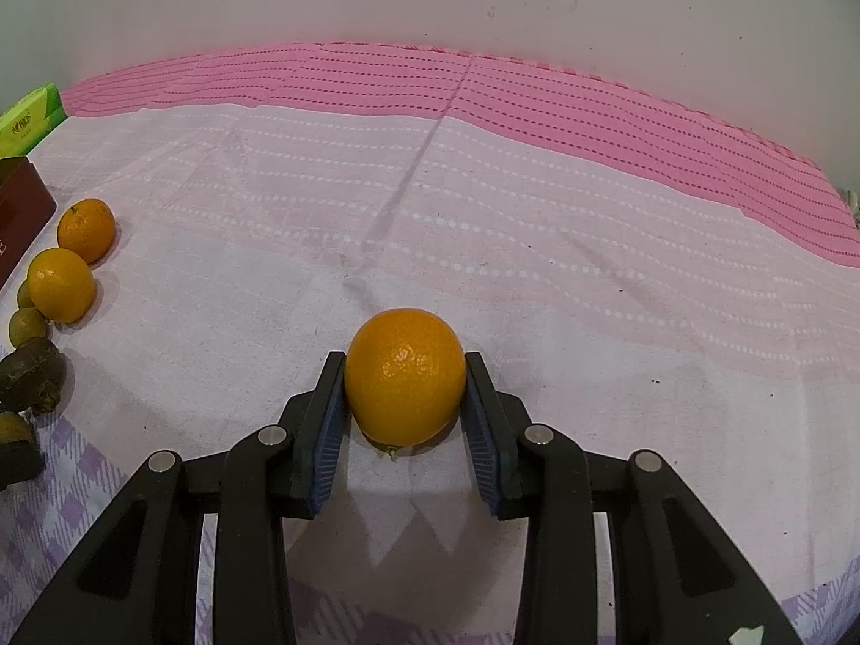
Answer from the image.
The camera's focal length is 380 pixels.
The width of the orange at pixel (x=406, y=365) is 3.4 cm.
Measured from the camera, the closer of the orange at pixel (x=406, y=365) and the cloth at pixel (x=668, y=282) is the orange.
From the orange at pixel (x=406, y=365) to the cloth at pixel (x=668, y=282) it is 13.7 cm.
